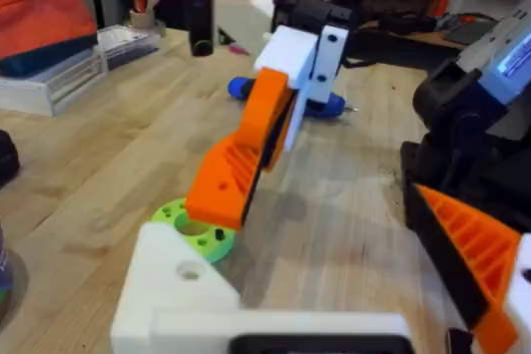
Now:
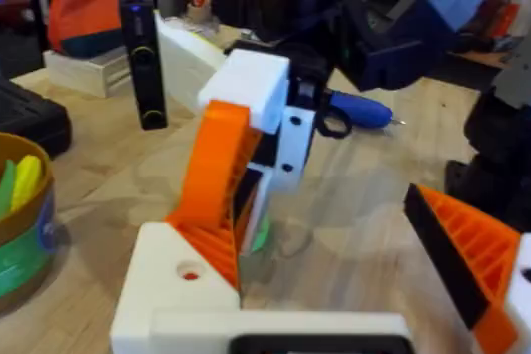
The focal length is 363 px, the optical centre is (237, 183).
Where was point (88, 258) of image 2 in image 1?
[49, 289]
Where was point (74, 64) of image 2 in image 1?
[13, 84]
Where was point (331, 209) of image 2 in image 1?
[296, 204]
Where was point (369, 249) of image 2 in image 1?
[336, 239]
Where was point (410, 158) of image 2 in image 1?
[366, 143]
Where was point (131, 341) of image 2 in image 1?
on the gripper
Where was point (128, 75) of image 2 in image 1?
[74, 90]
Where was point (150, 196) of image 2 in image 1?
[109, 214]
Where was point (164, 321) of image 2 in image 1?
on the gripper
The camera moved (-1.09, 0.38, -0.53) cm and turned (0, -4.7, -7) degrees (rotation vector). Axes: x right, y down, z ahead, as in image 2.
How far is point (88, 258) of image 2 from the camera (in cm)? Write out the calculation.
In image 1: (49, 289)
Lens distortion: small
Corrected for the turn = (49, 289) rotated by (0, 4.7, 7) degrees = (74, 264)
Disparity in x = 74 - 88 = -14 px
Pixels from centre = 74 - 237 = -163 px
Depth = (focal length * move right - pixels from centre * move ahead) / disparity = (363 * (-1.09) - (-163) * (-0.53)) / (-14) = (-395.67 - 86.39) / (-14) = -482.06 / (-14) = 34.4 cm
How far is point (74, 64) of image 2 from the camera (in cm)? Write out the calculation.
In image 1: (13, 84)
Lens distortion: small
Corrected for the turn = (13, 84) rotated by (0, 4.7, 7) degrees = (65, 65)
Disparity in x = 65 - 74 = -9 px, too small to triangulate
Estimated depth: about 58.4 cm
